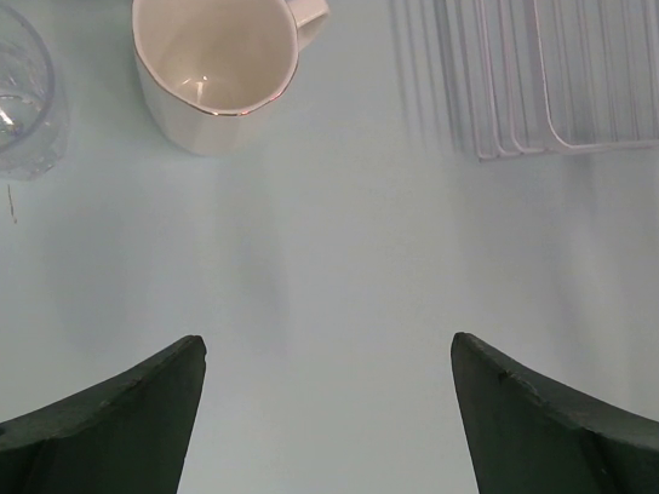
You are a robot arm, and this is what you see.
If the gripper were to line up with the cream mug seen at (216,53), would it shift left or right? left
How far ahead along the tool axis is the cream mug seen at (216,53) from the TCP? approx. 242 mm
